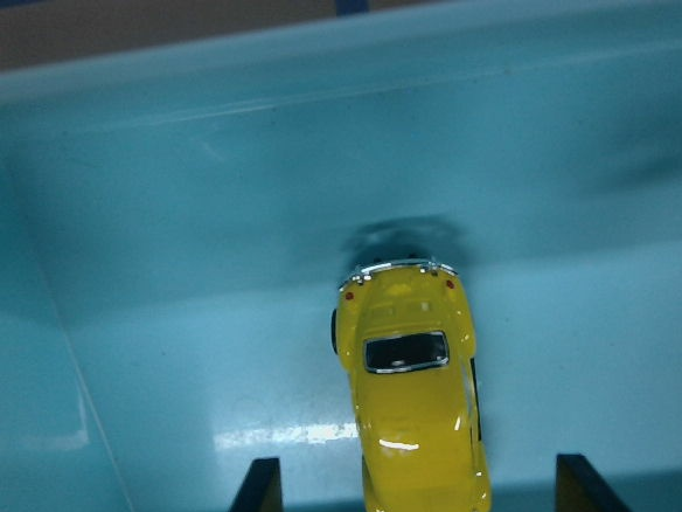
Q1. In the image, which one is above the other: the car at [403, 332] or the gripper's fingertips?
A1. the car at [403, 332]

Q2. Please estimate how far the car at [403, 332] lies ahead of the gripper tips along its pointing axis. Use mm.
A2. 8 mm

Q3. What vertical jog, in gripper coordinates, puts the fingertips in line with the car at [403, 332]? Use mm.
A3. 43 mm up

